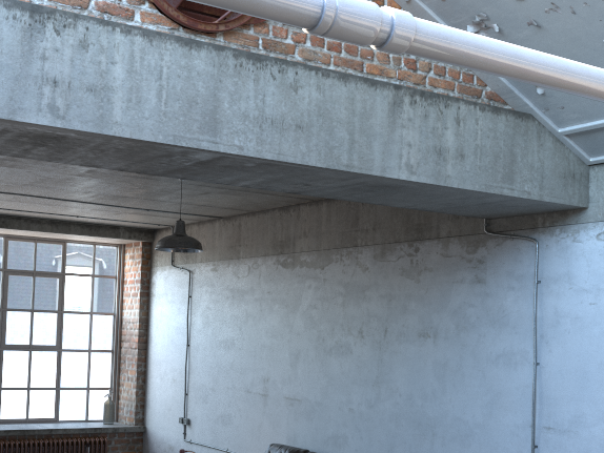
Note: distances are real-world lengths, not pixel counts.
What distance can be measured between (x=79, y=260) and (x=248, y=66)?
372 inches

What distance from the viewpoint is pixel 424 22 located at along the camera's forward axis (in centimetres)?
249

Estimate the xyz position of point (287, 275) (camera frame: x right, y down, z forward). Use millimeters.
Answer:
(-173, 600, 11280)

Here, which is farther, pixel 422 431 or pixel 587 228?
pixel 422 431

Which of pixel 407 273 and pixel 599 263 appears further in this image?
pixel 407 273

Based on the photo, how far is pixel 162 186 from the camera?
10244 millimetres

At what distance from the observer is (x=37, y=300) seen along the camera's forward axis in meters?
14.3

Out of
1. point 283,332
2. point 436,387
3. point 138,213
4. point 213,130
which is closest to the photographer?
point 213,130

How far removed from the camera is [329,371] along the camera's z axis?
1039 centimetres

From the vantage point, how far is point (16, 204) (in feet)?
39.6

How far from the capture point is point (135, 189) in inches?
414

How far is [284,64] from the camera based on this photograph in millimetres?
6113

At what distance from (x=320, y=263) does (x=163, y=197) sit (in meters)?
2.03

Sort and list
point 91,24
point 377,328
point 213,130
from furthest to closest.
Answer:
point 377,328 > point 213,130 > point 91,24

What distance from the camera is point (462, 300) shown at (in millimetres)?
8783

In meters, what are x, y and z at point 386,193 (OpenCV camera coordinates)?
(0.65, -0.25, 7.27)

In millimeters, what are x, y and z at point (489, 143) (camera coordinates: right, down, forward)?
(1407, -619, 7113)

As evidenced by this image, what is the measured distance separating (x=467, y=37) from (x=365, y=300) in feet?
24.7

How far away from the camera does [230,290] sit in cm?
1239

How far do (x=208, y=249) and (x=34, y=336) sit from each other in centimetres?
337

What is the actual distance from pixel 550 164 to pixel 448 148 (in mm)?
1081

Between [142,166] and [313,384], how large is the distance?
4.96 meters

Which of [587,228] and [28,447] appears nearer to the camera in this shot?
[587,228]
